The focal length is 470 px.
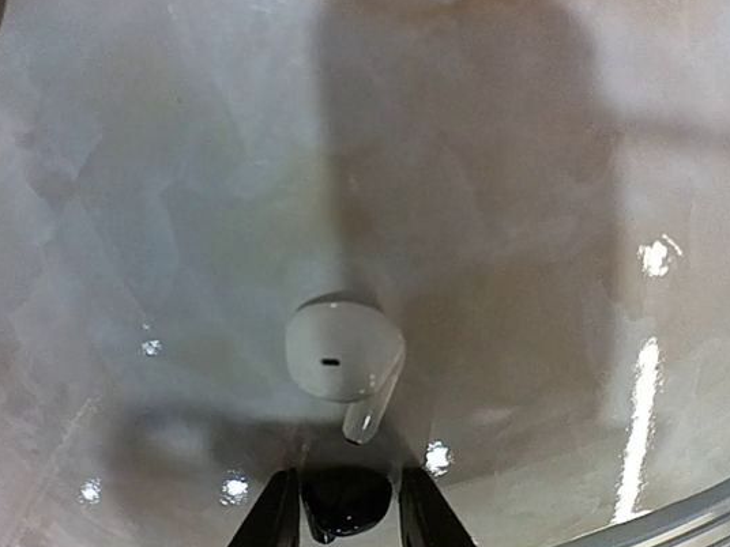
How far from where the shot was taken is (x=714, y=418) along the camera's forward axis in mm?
92

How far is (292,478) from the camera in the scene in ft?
0.292

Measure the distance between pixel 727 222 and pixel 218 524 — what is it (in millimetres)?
136

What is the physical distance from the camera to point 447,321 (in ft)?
0.247

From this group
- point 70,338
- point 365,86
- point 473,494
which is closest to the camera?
point 365,86

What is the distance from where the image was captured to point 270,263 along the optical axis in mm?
70

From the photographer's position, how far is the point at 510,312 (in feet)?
0.245

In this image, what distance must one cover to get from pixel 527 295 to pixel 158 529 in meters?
0.118

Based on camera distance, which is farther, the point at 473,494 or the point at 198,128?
the point at 473,494

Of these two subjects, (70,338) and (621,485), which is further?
(621,485)

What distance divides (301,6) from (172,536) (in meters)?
0.136

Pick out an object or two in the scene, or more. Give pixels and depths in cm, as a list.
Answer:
- white earbud [339,355]: 7.4 cm
- black earbud [345,498]: 8.9 cm

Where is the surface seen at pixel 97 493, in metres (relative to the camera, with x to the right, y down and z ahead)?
(-0.074, 0.063, 0.105)

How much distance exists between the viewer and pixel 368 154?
6.2 centimetres

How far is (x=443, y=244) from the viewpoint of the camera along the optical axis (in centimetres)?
6.9

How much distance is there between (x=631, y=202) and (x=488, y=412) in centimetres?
4.7

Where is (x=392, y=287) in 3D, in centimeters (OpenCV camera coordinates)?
(0.4, 0.2, 7.2)

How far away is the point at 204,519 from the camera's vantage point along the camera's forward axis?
107 mm
